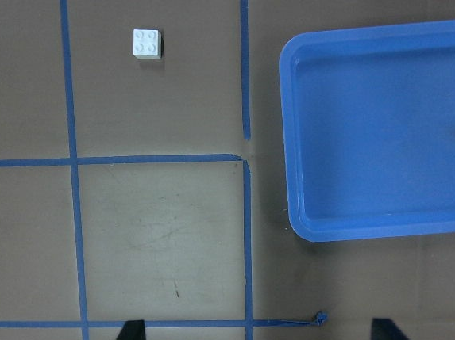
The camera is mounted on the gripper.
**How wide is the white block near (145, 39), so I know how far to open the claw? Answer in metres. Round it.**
0.03 metres.

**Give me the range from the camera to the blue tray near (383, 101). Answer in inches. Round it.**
19 inches.

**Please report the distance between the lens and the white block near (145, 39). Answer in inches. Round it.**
19 inches.

